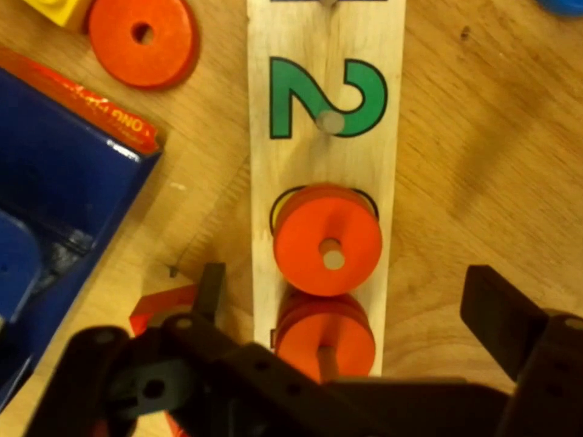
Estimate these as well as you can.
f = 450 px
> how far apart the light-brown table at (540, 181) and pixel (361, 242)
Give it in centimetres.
8.4
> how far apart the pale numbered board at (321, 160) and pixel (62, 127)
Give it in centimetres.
8.9
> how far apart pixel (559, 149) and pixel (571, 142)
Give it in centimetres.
0.5
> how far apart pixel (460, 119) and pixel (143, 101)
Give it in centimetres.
12.0
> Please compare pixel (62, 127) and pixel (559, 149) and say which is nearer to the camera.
pixel (62, 127)
